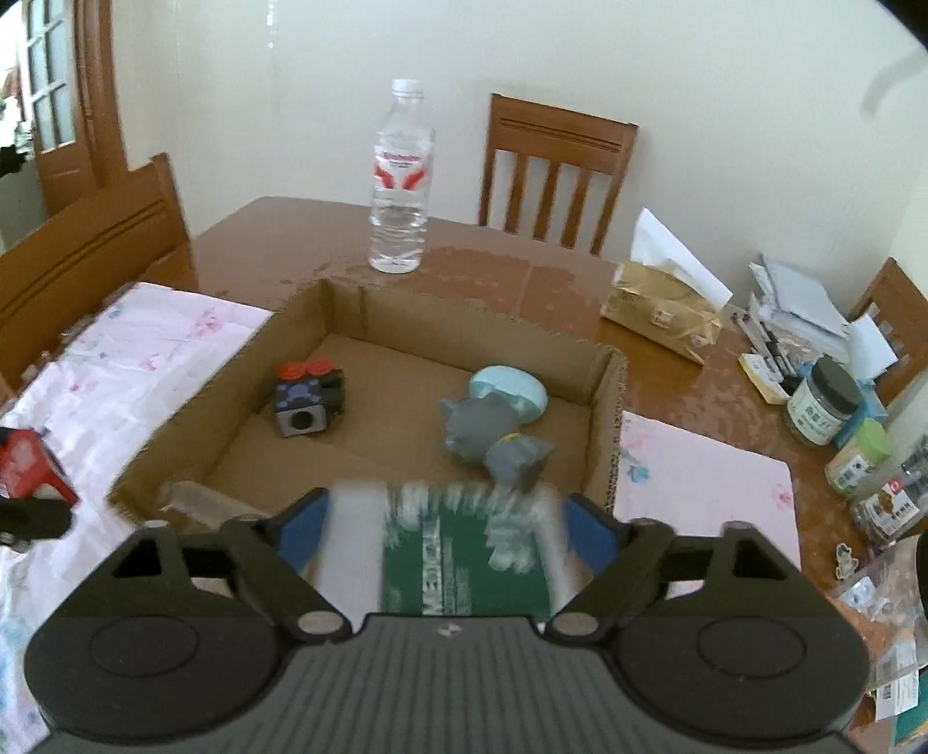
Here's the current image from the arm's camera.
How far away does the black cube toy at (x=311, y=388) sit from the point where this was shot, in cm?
The camera is 28 cm from the black cube toy at (x=311, y=388).
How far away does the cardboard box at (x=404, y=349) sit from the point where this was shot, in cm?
The camera is 37 cm from the cardboard box at (x=404, y=349).
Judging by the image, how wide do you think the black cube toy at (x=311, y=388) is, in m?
I'd say 0.05 m.
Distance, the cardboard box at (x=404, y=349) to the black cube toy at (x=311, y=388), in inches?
approx 4 in
